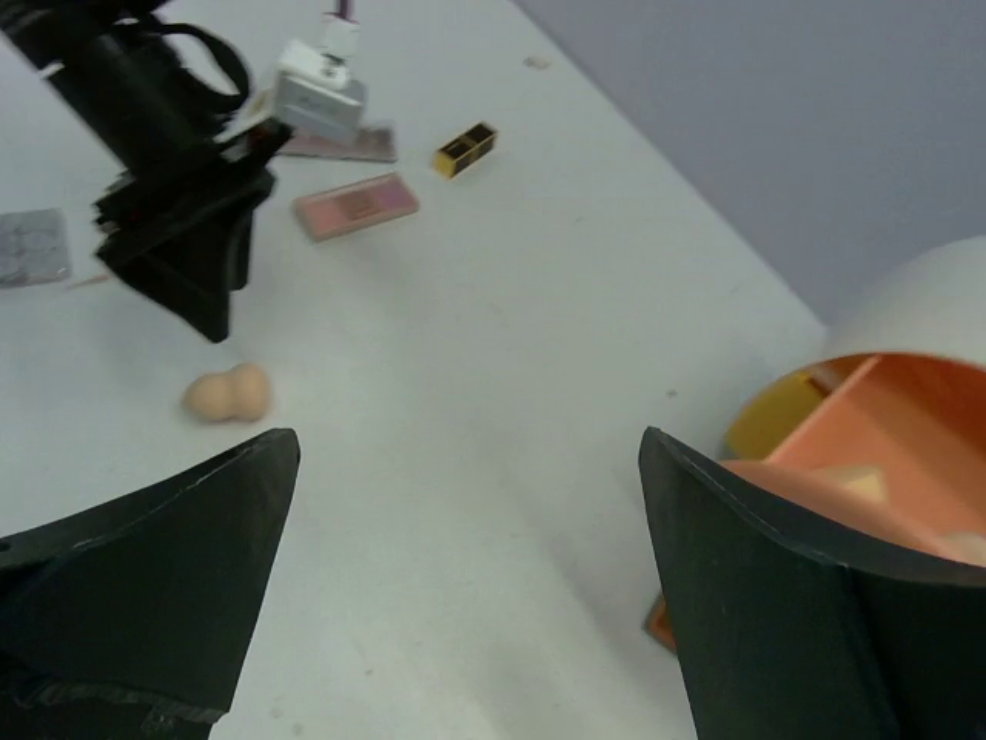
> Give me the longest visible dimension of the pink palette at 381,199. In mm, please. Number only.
108
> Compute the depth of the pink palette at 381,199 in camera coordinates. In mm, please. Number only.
561
